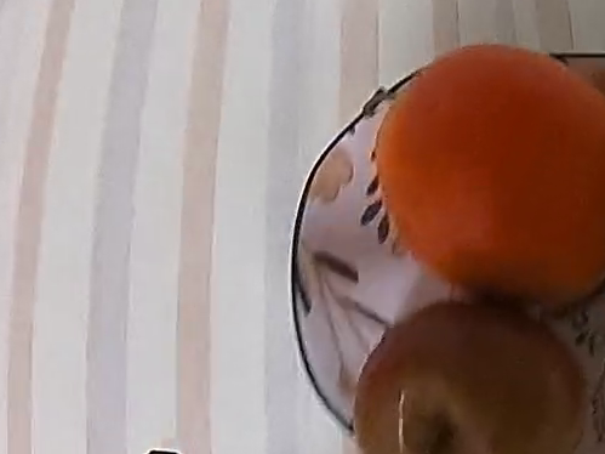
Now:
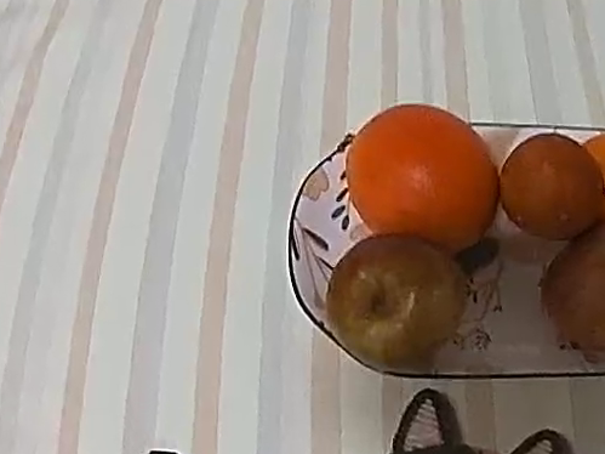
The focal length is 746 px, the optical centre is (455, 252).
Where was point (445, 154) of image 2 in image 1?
[546, 144]
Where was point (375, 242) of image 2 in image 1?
[434, 319]
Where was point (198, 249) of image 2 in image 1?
[163, 275]
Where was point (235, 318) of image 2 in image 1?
[226, 386]
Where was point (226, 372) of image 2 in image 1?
out of view
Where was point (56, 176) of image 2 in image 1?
out of view
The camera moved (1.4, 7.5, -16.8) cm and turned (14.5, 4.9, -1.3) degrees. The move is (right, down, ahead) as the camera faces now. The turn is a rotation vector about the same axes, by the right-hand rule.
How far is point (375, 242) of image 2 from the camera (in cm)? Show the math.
In image 1: (434, 319)
Lens distortion: small
Corrected for the turn = (434, 319) rotated by (-14.5, -4.9, 1.3) degrees = (363, 518)
Parallax in y = 518 - 242 = 276 px
Pixels from centre = 518 - 252 = 266 px
Depth = (focal length * move down - pixels from centre * move ahead) / parallax = (746 * 7.5 - 266 * (-16.8)) / 276 = (5595 - (-4468.8)) / 276 = 10063.8 / 276 = 36.5 cm
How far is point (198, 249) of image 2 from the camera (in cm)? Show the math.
In image 1: (163, 275)
Lens distortion: too large to triangulate
Estimated depth: about 42.4 cm
